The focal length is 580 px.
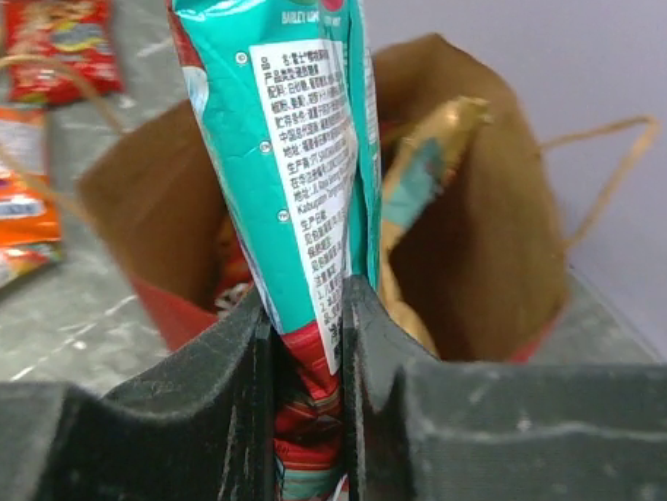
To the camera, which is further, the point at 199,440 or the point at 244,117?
the point at 244,117

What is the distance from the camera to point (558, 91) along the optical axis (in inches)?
21.19

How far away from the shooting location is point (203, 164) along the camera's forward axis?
0.452 m

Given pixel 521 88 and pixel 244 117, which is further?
pixel 521 88

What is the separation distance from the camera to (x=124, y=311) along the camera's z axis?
53.8 cm

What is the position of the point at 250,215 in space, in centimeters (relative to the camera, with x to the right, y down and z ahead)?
(-1.5, -0.7, 10.7)

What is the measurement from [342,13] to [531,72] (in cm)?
47.1

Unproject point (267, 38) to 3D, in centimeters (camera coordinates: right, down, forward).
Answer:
(-1.2, -3.7, 9.9)

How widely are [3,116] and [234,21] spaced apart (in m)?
0.535

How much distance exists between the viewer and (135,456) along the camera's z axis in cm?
4.6

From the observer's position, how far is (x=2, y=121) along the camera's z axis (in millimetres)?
528

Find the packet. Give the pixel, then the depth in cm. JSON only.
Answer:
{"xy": [286, 85], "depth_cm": 10.3}

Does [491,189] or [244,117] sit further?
[491,189]

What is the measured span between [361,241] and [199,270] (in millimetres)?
374

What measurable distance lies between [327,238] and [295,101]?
0.028m

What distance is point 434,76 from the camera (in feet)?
1.367

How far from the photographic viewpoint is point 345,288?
12.6 cm

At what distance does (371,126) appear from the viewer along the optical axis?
0.156 metres
